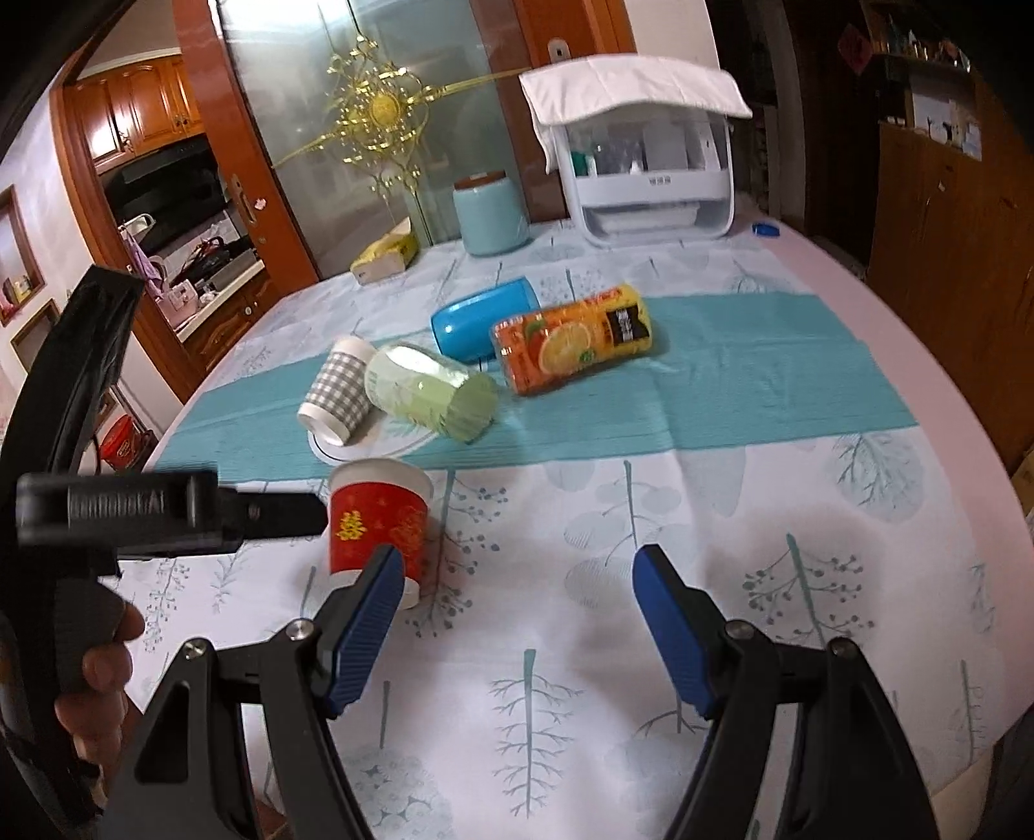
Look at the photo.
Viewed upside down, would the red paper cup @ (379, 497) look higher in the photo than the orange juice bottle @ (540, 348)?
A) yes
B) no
A
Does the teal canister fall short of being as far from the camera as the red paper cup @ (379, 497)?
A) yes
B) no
B
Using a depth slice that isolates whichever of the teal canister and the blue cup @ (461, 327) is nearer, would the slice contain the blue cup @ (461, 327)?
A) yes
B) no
A
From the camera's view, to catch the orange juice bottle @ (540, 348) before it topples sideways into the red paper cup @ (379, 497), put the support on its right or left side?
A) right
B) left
B
